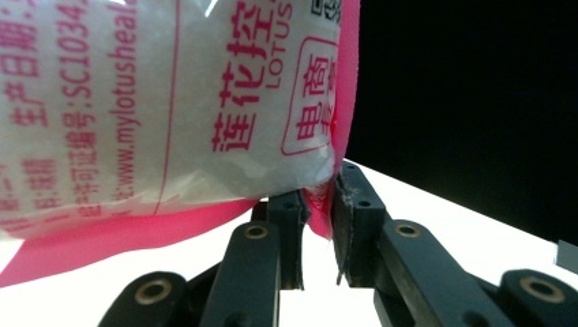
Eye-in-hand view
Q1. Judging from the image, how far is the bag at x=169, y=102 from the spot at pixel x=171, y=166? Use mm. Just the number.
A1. 16

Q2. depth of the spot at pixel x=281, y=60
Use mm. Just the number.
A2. 65

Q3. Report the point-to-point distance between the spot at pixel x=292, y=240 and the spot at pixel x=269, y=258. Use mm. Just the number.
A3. 17

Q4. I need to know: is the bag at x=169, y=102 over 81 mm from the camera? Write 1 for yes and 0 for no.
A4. 0

